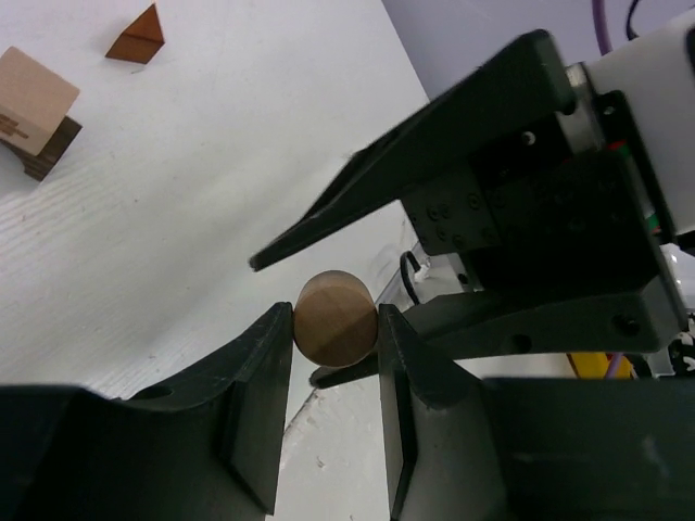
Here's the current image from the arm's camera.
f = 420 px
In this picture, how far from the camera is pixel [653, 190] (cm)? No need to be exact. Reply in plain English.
Its depth is about 12 cm.
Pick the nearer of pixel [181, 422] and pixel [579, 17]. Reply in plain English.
Pretty sure it's pixel [181, 422].
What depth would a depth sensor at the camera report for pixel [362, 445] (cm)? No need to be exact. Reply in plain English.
It's 38 cm away.
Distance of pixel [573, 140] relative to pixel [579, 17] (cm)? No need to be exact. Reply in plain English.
Somewhere around 53 cm.
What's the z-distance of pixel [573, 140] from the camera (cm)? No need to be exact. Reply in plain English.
12 cm or so.
